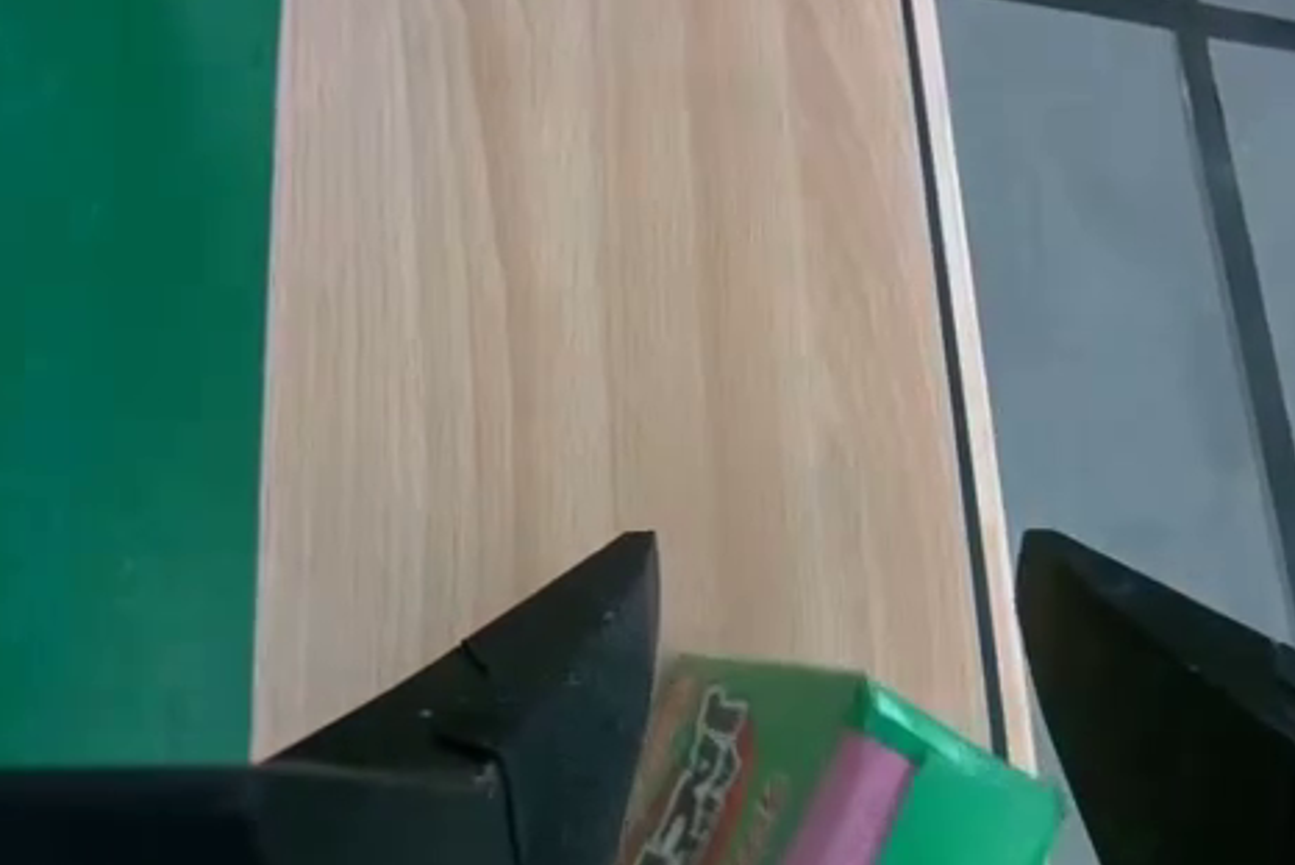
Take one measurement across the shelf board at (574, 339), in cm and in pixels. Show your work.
Actual size ≈ 18.6 cm
Edge pixels: (270, 344), (937, 334)
Size in the image = √((937 − 270)² + (344 − 334)²) = 667 px
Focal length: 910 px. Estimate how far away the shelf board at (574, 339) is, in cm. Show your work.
Depth = focal length × actual size / size in the image = 910 × 18.6 / 667 = 25.4 cm
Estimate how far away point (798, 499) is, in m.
0.259
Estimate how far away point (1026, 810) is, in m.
0.140
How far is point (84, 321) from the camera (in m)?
0.247
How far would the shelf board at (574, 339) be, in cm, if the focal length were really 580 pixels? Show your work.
Depth = focal length × actual size / size in the image = 580 × 18.6 / 667 = 16.2 cm
